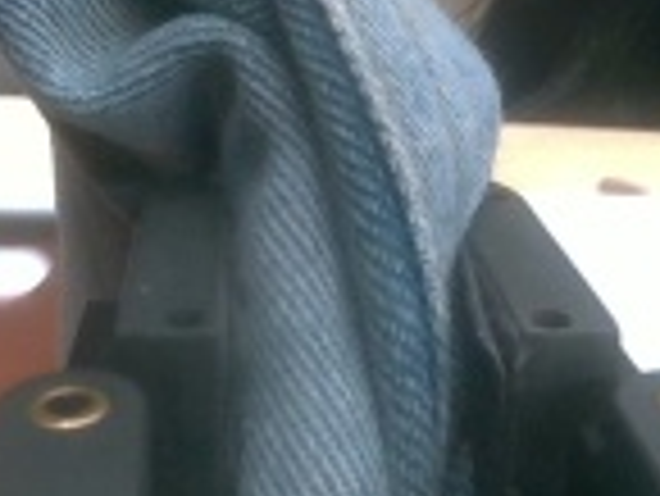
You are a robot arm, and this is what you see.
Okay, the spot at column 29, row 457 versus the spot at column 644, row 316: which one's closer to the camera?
The spot at column 29, row 457.

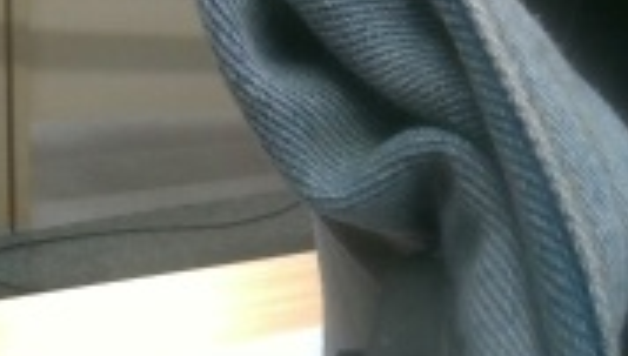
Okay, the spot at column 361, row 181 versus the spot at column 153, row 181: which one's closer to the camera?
The spot at column 361, row 181.

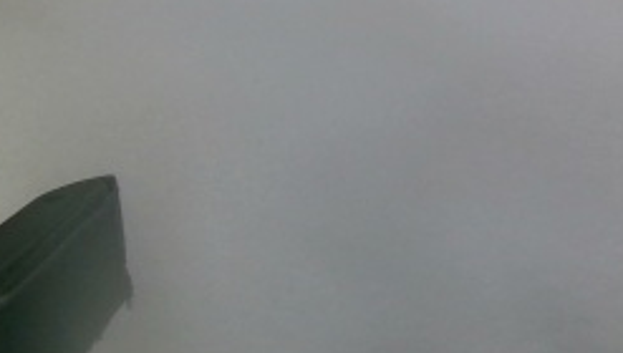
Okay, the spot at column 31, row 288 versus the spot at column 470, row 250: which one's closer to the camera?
The spot at column 31, row 288.

